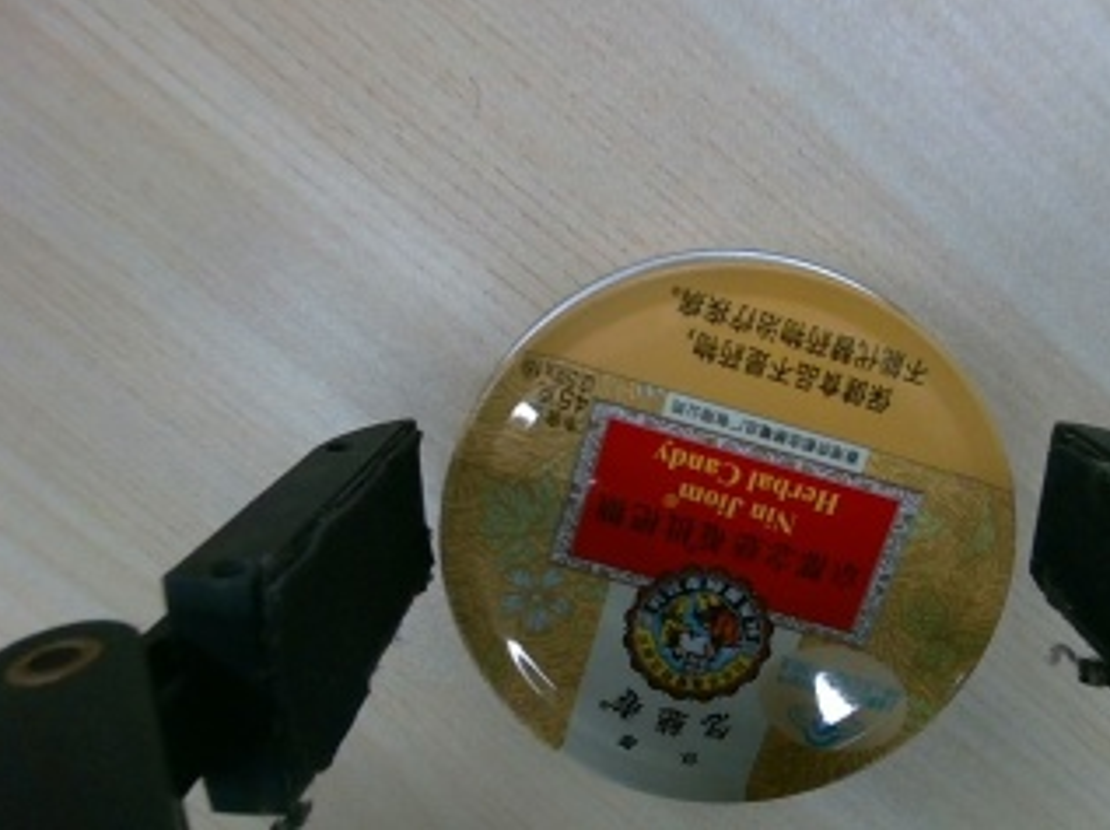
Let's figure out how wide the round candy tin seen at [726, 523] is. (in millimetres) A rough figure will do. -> Roughly 68 mm.
